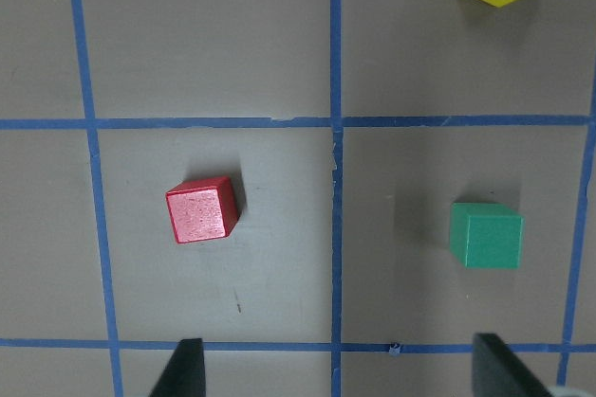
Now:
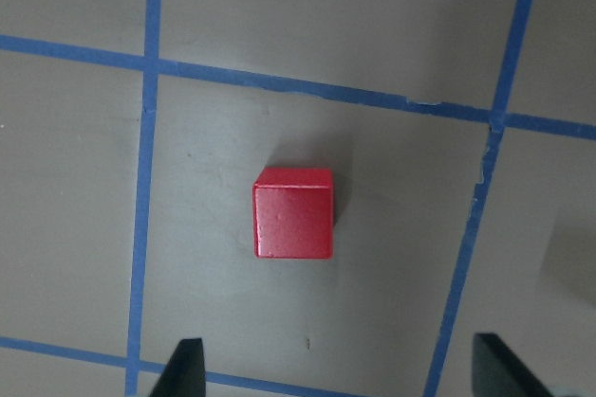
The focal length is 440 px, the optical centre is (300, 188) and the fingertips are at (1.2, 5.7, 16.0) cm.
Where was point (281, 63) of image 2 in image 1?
[180, 108]
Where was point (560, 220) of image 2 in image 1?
[399, 187]
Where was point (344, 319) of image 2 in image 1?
[261, 284]
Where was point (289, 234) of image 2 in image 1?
[197, 223]
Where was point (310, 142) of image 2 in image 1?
[210, 159]
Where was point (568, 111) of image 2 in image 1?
[384, 109]
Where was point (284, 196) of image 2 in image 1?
[188, 197]
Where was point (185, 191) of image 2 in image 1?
[129, 208]
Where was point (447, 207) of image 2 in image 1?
[316, 190]
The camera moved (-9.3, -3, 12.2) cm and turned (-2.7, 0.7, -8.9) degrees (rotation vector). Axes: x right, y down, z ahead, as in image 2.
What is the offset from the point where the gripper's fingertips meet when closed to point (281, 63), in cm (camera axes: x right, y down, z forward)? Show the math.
Match in image 1: (180, 108)
Lens distortion: small
Without the rotation = (180, 108) rotated by (2.7, -0.7, 8.9) degrees = (189, 68)
Disparity in x = 189 − 281 = -92 px
Pixels from centre = 189 − 300 = -111 px
Depth = (focal length × move right − pixels from centre × move ahead) / disparity = (440 × (-9.3) − (-111) × 12.2) / (-92) = (-4092 − (-1354.2)) / (-92) = -2737.8 / (-92) = 29.8 cm
Right of the camera = (x − centre x) × depth / focal length = (281 − 300) × 29.8 / 440 = -1.3 cm
Down from the camera = (y − centre y) × depth / focal length = (63 − 188) × 29.8 / 440 = -8.5 cm
Offset = (right, down, depth) − fingertips = (-1.3, -8.5, 29.8) − (1.2, 5.7, 16.0) = (-2.5, -14.2, 13.8) cm
If I closed now, would that point be between the fingertips? no
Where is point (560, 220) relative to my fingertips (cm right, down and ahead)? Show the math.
Match in image 1: (399, 187)
Lens distortion: small
Without the rotation = (399, 187) rotated by (2.7, -0.7, 8.9) degrees = (394, 181)
Disparity in x = 394 − 560 = -166 px
Pixels from centre = 394 − 300 = 94 px
Depth = (focal length × move right − pixels from centre × move ahead) / disparity = (440 × (-9.3) − 94 × 12.2) / (-166) = (-4092 − 1146.8) / (-166) = -5238.8 / (-166) = 31.6 cm
Right of the camera = (x − centre x) × depth / focal length = (560 − 300) × 31.6 / 440 = 18.7 cm
Down from the camera = (y − centre y) × depth / focal length = (220 − 188) × 31.6 / 440 = 2.3 cm
Offset = (right, down, depth) − fingertips = (18.7, 2.3, 31.6) − (1.2, 5.7, 16.0) = (17.5, -3.4, 15.6) cm
If I closed now, would that point be between the fingertips? no
